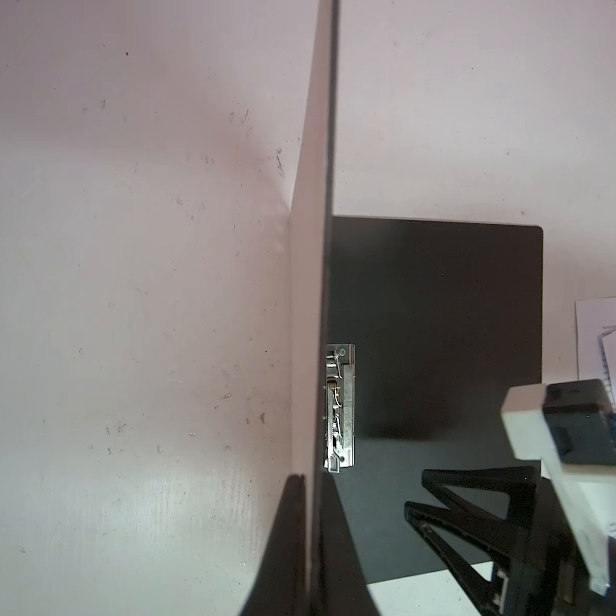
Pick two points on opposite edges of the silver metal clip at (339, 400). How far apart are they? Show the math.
Actual size ≈ 10.5 cm
Edge pixels: (339, 344), (339, 470)
Size in the image = 470 - 344 = 126 px
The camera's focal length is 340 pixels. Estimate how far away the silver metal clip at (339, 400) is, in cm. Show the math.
Distance = focal length · actual size / size in the image = 340 · 10.5 / 126 = 28.3 cm
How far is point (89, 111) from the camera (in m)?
0.259
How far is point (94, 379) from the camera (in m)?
0.262
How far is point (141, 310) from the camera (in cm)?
26.8
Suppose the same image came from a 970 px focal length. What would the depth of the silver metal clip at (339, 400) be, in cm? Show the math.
Distance = focal length · actual size / size in the image = 970 · 10.5 / 126 = 80.8 cm
